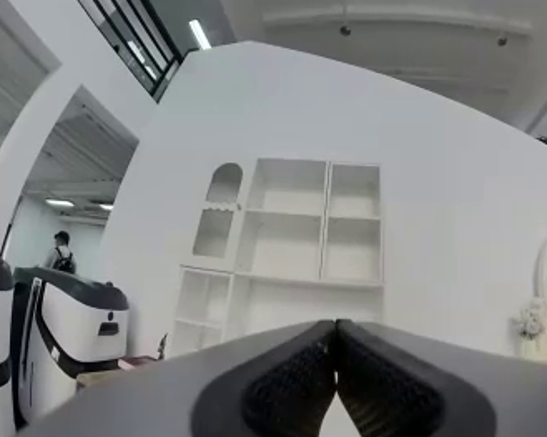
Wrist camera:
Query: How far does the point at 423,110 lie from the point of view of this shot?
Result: 1.56 m
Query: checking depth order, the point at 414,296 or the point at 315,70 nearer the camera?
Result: the point at 414,296
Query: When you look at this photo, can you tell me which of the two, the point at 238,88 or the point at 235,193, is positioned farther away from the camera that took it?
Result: the point at 238,88
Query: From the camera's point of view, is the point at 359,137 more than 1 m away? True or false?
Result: true
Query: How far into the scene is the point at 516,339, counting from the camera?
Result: 0.90 m
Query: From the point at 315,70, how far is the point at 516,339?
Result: 2.51 m
